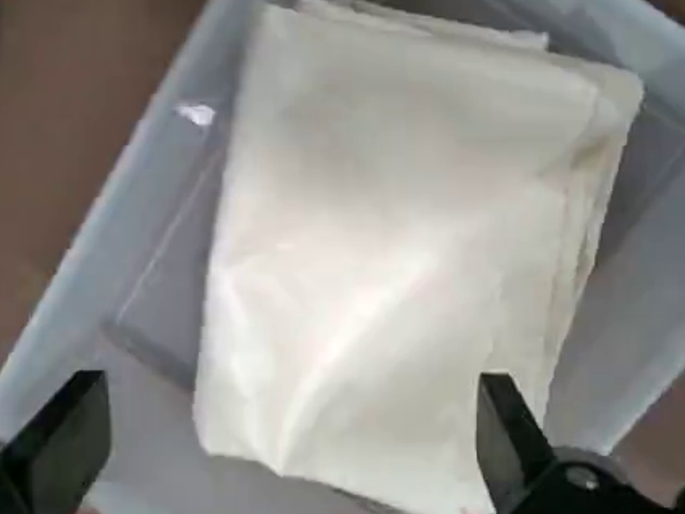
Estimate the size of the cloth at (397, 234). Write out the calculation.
Physical size: about 23.7 cm
Opposite edges: (325, 482), (458, 25)
Apparent size = sqrt((458 - 325)^2 + (482 - 25)^2) = 476 px
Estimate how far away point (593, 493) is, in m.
0.092
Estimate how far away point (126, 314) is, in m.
0.395
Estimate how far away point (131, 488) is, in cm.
31.7
